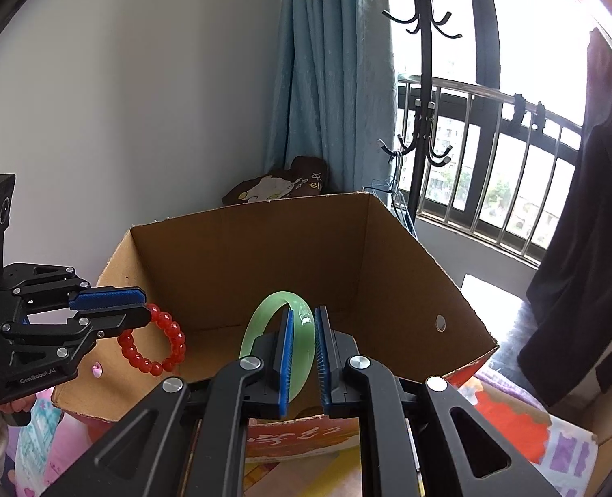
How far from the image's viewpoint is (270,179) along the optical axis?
1023 mm

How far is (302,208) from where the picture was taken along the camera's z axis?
289 millimetres

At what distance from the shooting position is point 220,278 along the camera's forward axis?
323 mm

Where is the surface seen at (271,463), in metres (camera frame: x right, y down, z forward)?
(-0.040, 0.257, 0.214)

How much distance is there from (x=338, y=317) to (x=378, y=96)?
74.5 centimetres

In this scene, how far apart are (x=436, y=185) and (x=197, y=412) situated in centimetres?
110.3

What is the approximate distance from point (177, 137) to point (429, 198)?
3.488 feet

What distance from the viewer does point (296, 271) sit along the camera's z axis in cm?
34.1

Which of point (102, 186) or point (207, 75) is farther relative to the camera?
point (207, 75)

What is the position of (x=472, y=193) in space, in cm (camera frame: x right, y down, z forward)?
(67.4, -22.8, 83.2)

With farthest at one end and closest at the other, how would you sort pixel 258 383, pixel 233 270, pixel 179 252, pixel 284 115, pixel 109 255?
pixel 284 115
pixel 109 255
pixel 233 270
pixel 179 252
pixel 258 383

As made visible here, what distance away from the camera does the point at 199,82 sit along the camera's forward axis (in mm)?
752

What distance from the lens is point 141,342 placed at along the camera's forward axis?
23.6 cm

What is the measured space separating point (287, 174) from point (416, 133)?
0.64 m

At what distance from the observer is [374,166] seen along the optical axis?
861mm

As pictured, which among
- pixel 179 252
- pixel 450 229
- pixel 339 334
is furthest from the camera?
pixel 450 229

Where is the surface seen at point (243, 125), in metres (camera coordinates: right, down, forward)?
(-0.276, -0.548, 0.997)

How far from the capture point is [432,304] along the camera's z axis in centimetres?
19.3

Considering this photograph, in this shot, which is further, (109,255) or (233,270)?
(109,255)

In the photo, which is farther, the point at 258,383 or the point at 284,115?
the point at 284,115

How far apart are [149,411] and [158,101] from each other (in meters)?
0.98

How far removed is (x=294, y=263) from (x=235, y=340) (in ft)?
0.52

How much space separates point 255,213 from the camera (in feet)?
0.92
